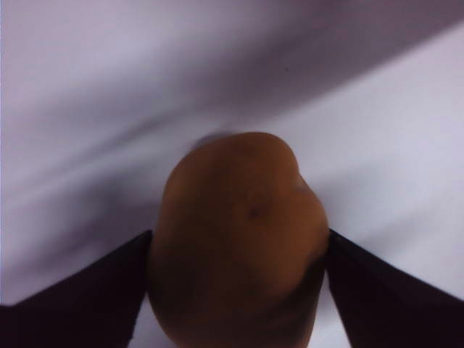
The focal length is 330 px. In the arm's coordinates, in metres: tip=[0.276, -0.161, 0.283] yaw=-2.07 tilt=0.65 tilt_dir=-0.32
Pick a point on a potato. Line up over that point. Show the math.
Potato: pixel (243, 238)
Spot straight below the gripper: (237, 241)
Error right in the picture: about 0.007 m
Error up in the picture: about -0.003 m
Picture right, in the arm's axes = (cos(yaw), sin(yaw)) = (cos(-2.07), sin(-2.07)) = (-0.479, -0.878)
Picture up, in the arm's axes = (-sin(yaw), cos(yaw)) = (0.878, -0.479)
Move = error right * picture right + error up * picture up = 0.007 * (-0.479, -0.878) + (-0.003) * (0.878, -0.479) = (-0.006, -0.005) m
Target = tip + move = (0.276, -0.161) + (-0.006, -0.005) = (0.270, -0.166) m
Length of the move = sqrt((-0.006)^2 + (-0.005)^2) = 0.008 m
Already lined up (within 0.02 m)? 0.008 < 0.02, so yes
